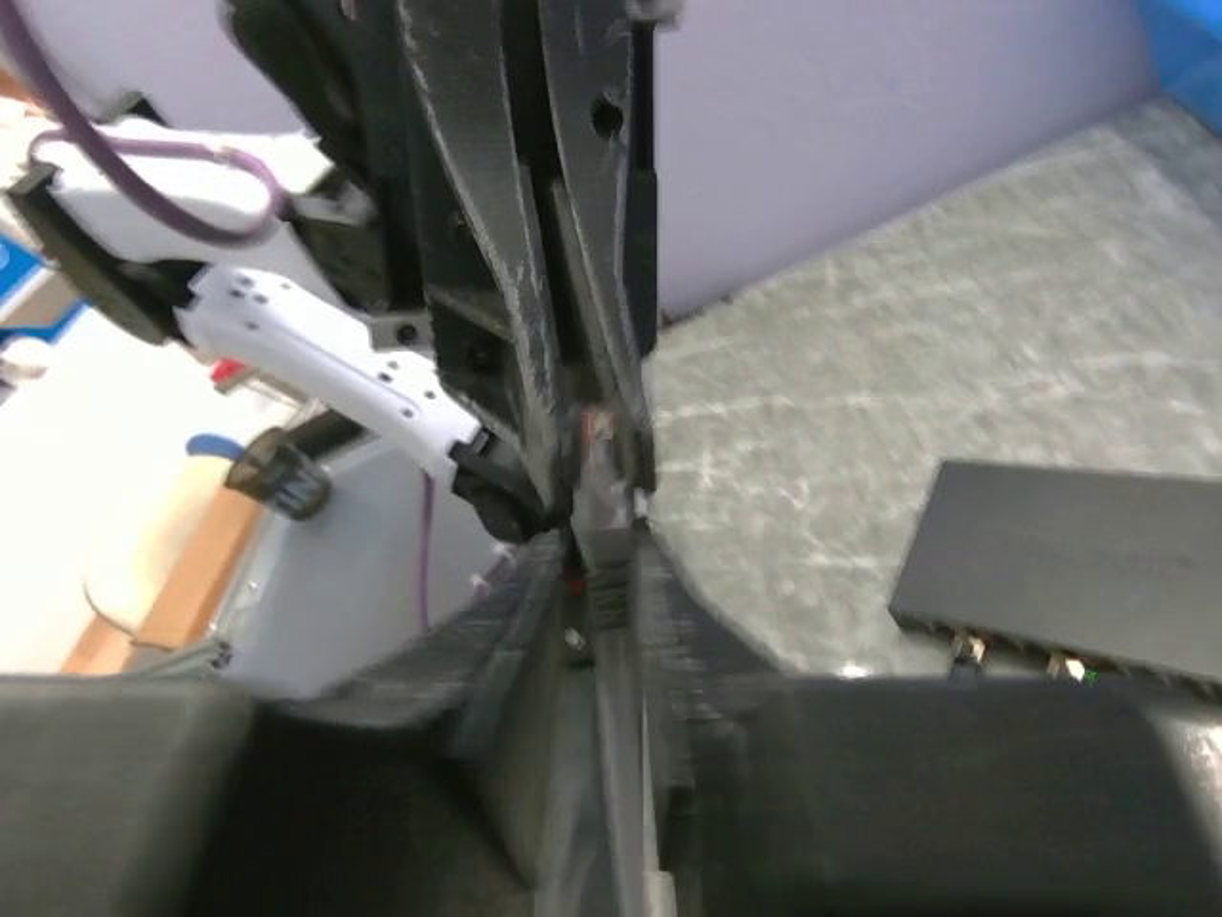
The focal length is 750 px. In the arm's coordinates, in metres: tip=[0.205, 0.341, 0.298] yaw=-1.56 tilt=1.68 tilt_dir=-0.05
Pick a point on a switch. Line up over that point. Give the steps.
Switch: at (1070, 564)
Where the gripper would land: (598, 548)
Offset right in the picture ≈ 0.099 m
Offset up in the picture ≈ 0.132 m (measured parallel to the ground, though from here the point appears below the landing spot)
Picture right, in the arm's axes = (cos(yaw), sin(yaw)) = (cos(-1.56), sin(-1.56)) = (0.011, -1.000)
Picture up, in the arm's axes = (-sin(yaw), cos(yaw)) = (1.000, 0.011)
Move = offset right · picture right + offset up · picture up = 0.099 · (0.011, -1.000) + 0.132 · (1.000, 0.011) = (0.133, -0.098) m
Goal = tip + move = (0.205, 0.341) + (0.133, -0.098) = (0.338, 0.243) m
Length of the move = √(0.133² + (-0.098)²) = 0.165 m
Lined up before moving (within 0.02 m)? 0.165 ≥ 0.02, so no
